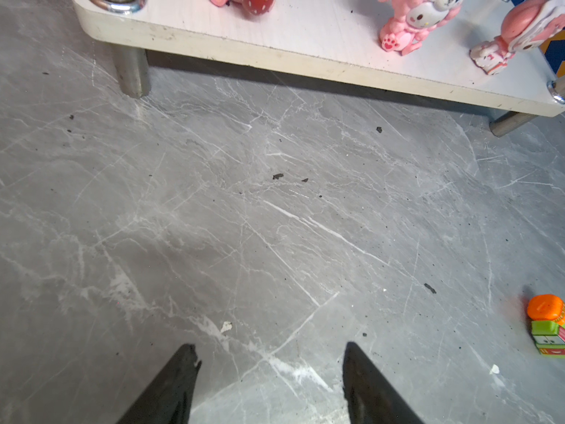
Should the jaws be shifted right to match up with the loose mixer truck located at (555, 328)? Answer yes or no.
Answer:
yes
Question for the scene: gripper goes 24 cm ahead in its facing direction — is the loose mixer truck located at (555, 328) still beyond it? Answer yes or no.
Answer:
no
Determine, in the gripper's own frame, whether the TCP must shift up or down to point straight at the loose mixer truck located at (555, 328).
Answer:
down
